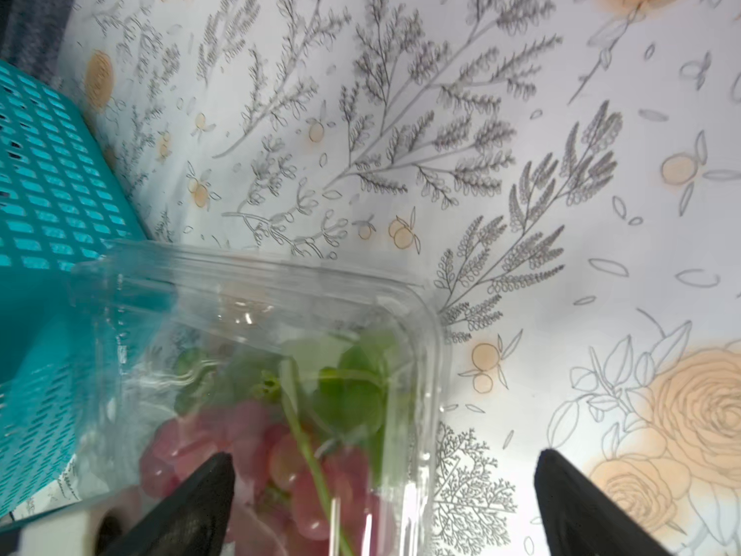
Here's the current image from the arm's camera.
Looking at this photo, what's the depth of the teal basket seen at (3, 187)? Use centimetres. Round it. Leave out the unit.
17
How far do I shift left or right to line up with the teal basket seen at (3, 187)? Use centimetres. Round it. Leave out the unit. Count right as positive.
-19
